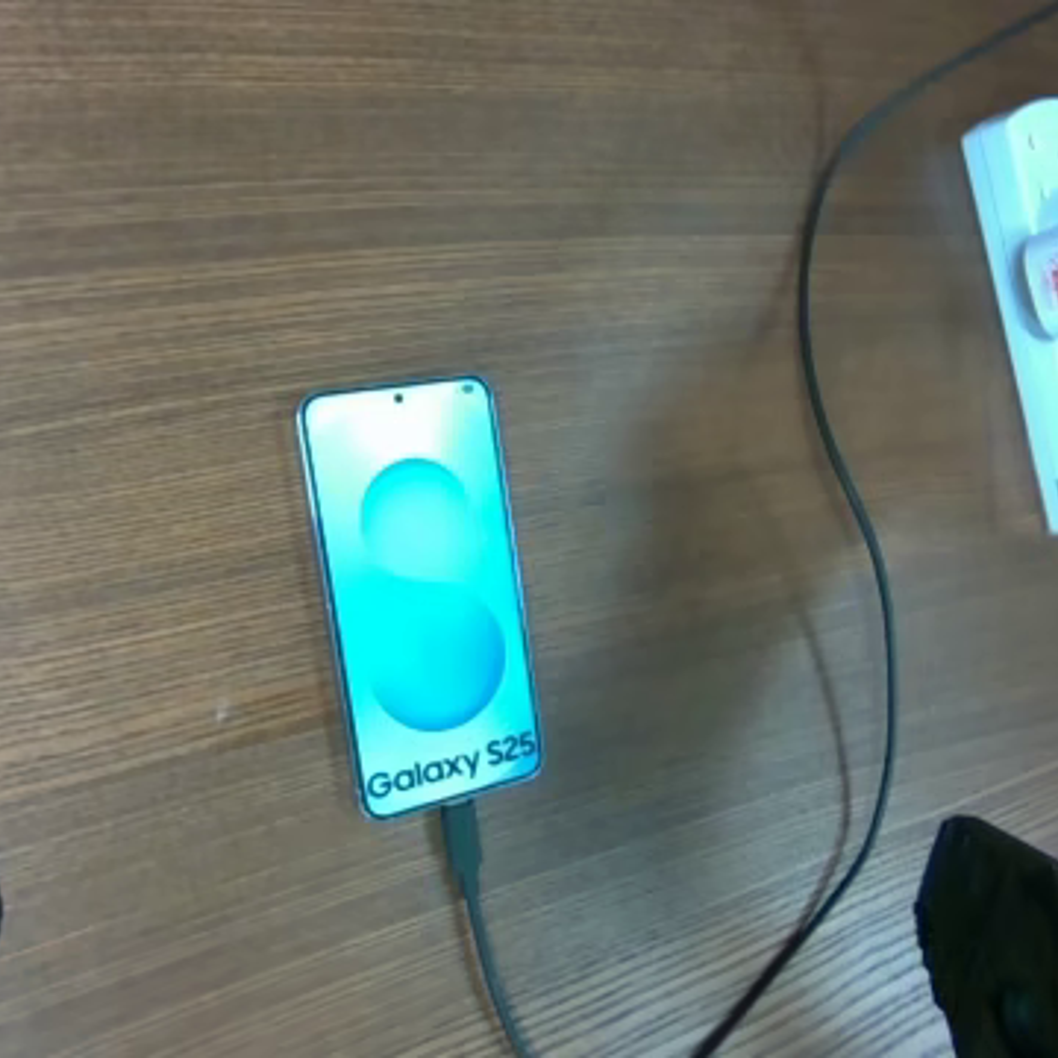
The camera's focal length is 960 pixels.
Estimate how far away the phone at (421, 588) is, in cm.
33.4
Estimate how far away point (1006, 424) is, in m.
0.464
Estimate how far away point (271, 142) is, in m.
0.316
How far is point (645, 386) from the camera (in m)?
0.377
